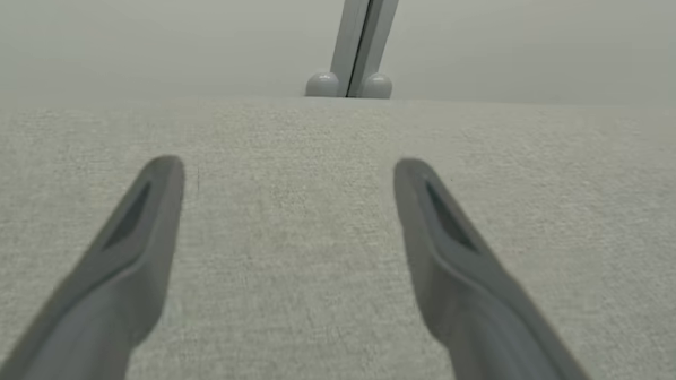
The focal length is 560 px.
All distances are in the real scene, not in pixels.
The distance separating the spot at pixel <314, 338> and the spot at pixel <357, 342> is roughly 15 mm.
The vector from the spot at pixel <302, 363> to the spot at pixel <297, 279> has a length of 36 mm.
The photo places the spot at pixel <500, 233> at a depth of 260 mm.
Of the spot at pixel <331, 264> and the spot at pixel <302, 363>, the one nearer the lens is the spot at pixel <302, 363>.
